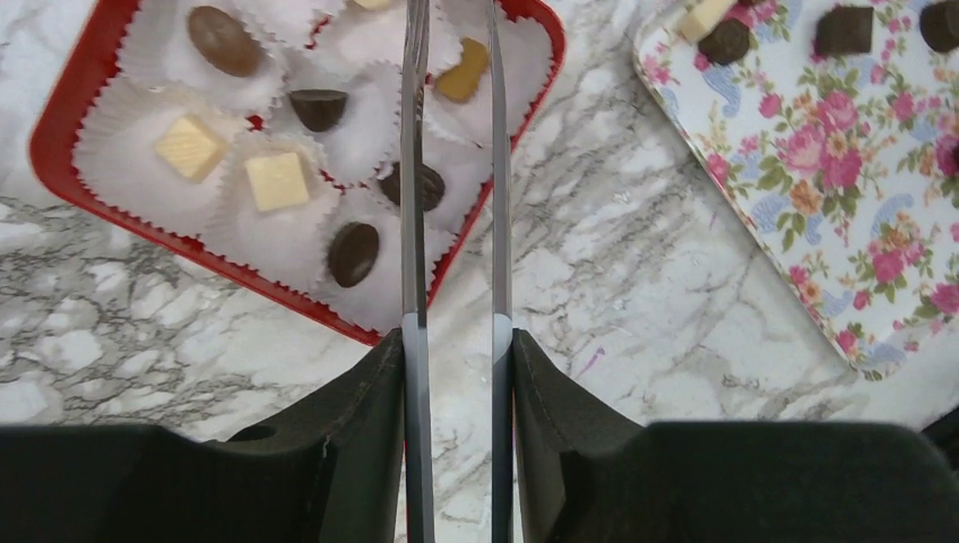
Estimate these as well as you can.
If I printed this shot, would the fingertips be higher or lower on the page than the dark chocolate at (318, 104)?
Lower.
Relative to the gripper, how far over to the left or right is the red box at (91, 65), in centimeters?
Left 16.5 cm.
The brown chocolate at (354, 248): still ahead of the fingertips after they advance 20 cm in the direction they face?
No.
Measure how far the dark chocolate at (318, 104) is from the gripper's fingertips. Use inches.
6.7 in.
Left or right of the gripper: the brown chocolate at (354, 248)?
Left.
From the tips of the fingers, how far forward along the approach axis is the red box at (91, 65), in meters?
0.129 m.
